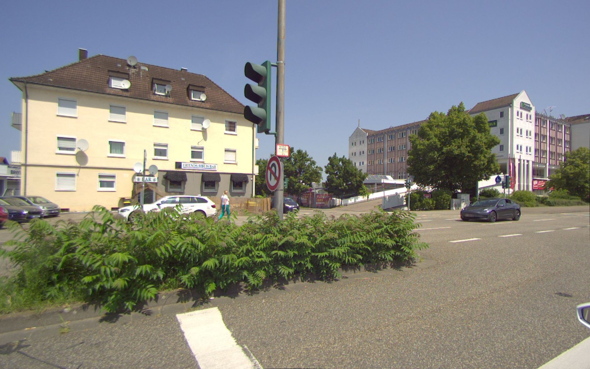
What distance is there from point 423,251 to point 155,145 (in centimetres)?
2575

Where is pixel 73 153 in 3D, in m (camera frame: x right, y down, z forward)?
(-17.83, -2.54, 24.13)

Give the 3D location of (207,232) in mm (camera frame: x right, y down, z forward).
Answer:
(-1319, 654, 4469)

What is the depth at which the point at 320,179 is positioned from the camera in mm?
44254

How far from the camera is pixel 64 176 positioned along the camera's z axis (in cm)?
2396

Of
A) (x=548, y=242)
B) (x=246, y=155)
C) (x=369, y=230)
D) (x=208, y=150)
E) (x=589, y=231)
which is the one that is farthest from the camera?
(x=246, y=155)

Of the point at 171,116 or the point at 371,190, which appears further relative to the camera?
the point at 371,190

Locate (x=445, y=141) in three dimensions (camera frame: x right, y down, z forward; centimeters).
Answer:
(1507, -443, 3082)

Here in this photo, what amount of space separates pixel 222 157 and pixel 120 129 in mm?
8942

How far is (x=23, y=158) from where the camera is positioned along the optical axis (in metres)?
22.6

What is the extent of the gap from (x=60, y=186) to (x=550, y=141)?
8115 centimetres

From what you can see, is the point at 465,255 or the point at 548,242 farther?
the point at 548,242

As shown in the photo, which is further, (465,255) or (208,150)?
(208,150)

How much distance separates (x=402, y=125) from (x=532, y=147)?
25926 millimetres

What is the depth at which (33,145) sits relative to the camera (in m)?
22.9

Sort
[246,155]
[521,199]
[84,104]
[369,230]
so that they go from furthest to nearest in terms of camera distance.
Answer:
[521,199] → [246,155] → [84,104] → [369,230]

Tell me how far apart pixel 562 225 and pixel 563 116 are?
8021cm

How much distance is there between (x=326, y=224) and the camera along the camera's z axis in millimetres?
5267

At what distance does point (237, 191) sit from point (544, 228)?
2443cm

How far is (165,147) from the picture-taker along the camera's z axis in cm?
2757

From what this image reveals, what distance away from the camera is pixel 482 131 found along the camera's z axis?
1240 inches

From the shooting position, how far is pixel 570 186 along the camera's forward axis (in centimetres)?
4889

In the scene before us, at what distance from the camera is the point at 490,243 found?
8.81 m
